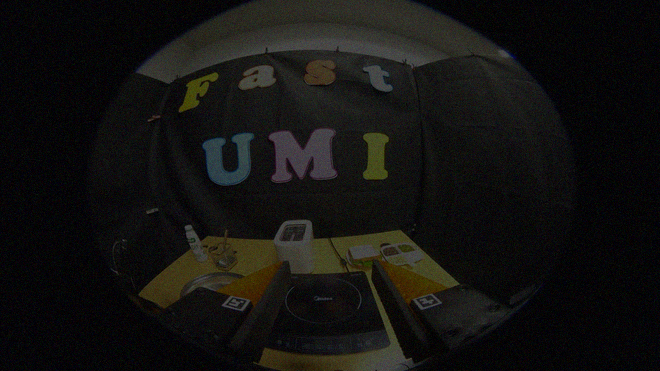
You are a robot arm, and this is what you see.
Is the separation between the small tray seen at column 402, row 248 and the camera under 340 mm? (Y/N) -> N
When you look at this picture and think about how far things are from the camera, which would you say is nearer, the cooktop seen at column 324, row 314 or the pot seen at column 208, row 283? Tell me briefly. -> The cooktop.
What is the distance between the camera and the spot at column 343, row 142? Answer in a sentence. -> Its depth is about 917 mm.
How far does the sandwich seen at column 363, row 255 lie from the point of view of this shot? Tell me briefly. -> Roughly 581 mm.
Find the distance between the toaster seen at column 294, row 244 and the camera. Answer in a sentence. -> It's about 507 mm away.
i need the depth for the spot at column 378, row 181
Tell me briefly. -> 990 mm or so.
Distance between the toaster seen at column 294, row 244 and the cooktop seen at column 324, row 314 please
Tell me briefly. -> approx 276 mm
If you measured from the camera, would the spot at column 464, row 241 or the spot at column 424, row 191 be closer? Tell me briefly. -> The spot at column 464, row 241, I think.
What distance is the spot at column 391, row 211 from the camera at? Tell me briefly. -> Close to 1042 mm.
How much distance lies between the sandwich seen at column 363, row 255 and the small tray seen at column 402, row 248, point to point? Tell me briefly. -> Around 200 mm.
